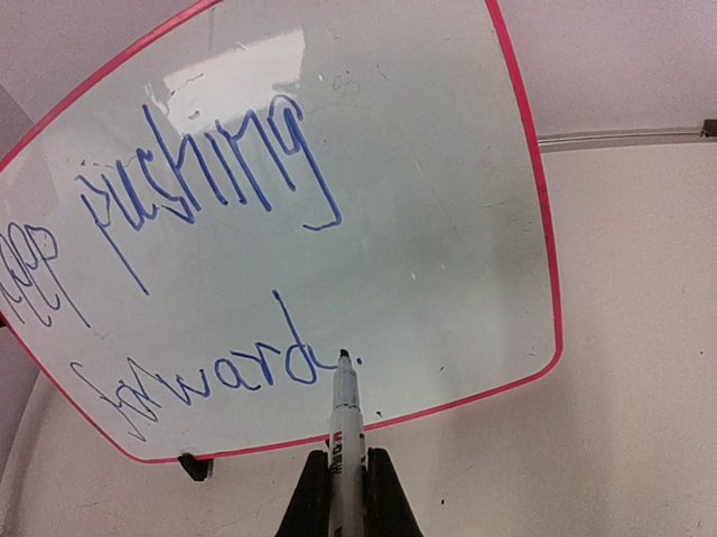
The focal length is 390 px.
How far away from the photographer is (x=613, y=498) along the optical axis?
0.636 feet

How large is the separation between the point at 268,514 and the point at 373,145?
11.90 inches

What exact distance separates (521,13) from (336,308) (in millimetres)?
379

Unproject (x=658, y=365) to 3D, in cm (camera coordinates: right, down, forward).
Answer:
(24.1, 7.4, 23.0)

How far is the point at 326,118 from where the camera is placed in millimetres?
171

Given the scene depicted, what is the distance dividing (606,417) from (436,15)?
28.4 centimetres

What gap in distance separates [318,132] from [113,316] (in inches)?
7.55

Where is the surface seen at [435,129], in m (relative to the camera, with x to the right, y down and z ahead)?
(0.040, -0.067, 0.172)

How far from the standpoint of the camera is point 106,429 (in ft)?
1.03

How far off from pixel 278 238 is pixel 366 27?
116 millimetres

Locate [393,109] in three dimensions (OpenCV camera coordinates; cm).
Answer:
(2.0, -7.5, 16.8)

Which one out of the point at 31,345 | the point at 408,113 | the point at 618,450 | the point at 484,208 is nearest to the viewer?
the point at 408,113

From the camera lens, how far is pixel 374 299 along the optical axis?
223mm

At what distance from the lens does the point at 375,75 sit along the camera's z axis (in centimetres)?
16.0

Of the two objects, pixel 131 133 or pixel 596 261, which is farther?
pixel 596 261

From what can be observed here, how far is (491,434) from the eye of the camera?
261 millimetres

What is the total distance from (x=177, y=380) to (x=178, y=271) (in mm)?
101

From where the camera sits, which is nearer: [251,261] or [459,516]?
[251,261]

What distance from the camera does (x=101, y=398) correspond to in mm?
289

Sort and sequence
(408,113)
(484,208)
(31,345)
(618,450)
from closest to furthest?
(408,113)
(484,208)
(618,450)
(31,345)

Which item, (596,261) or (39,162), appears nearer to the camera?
(39,162)

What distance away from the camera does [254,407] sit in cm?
27.5

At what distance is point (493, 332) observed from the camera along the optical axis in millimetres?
233
